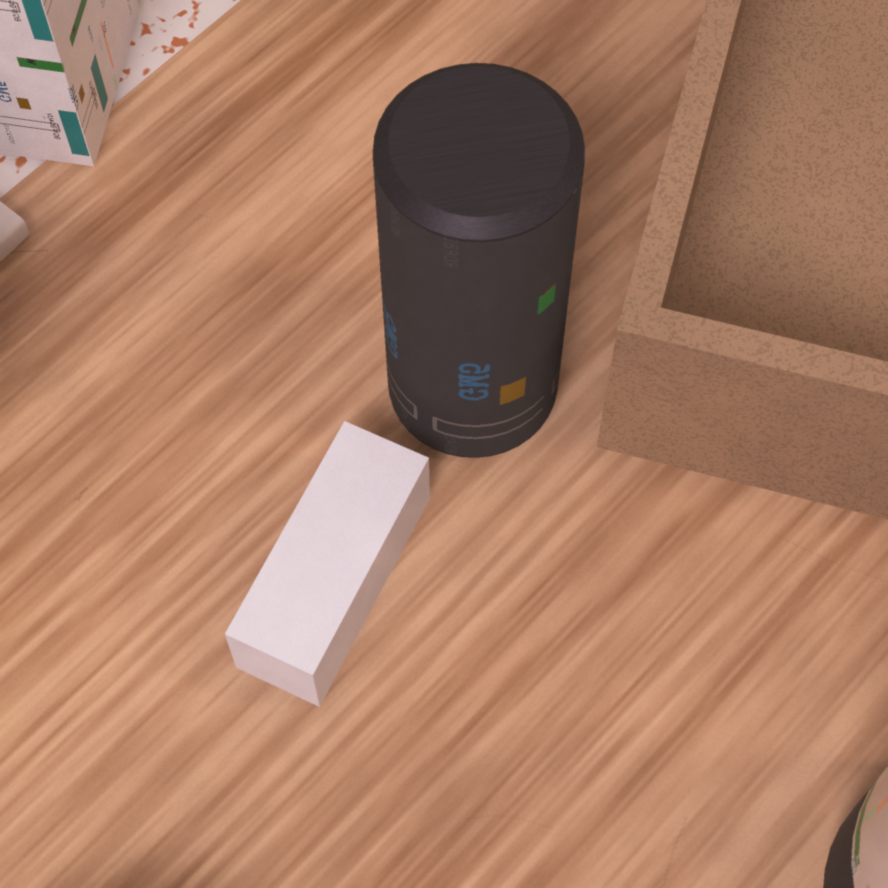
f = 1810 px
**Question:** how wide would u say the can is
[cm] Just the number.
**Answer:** 5.1

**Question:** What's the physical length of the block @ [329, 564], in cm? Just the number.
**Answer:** 7.8

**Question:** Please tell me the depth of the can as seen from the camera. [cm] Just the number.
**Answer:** 44.6

